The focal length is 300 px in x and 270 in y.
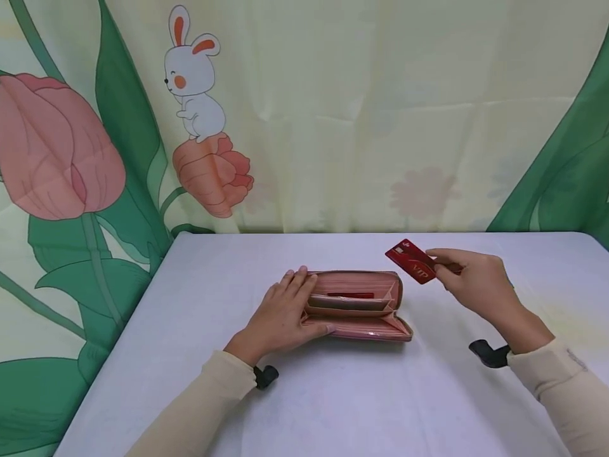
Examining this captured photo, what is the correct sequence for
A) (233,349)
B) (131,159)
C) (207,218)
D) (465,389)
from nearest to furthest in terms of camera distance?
(233,349)
(465,389)
(131,159)
(207,218)

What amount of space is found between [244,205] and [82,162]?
37.1 cm

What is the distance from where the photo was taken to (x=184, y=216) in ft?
2.625

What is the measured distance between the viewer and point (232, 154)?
67.9cm

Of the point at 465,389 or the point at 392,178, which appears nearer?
the point at 465,389

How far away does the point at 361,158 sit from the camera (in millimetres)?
651

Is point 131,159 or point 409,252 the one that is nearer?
point 409,252

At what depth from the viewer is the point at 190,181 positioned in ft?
2.249

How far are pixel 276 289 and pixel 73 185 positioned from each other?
436mm

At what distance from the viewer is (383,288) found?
54.5 cm

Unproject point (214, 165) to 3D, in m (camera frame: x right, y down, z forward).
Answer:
(-0.210, -0.162, 0.675)

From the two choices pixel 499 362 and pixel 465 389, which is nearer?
pixel 499 362

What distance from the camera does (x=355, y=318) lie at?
55.6cm

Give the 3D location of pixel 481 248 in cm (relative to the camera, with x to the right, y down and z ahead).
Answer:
(41.6, 5.3, 73.9)

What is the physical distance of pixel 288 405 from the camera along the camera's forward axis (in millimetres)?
466

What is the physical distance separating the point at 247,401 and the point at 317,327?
0.175 meters

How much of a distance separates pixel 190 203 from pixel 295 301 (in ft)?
1.517

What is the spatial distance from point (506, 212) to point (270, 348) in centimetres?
64.0

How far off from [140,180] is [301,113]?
1.347ft

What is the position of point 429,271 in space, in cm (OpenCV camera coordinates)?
(20.7, 8.0, 51.3)

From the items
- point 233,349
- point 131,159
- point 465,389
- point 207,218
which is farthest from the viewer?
point 207,218

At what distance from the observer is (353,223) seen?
2.599 feet

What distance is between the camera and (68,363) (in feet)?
1.563
